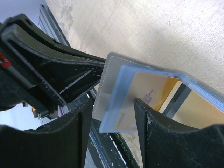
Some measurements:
Relative to the jaws, the side-to-side position of the gold credit card seen at column 147, row 94 is 1.5 inches to the right.
Counting only the direction the gripper points, the gold credit card seen at column 147, row 94 is ahead of the jaw tips by 0.3 inches.
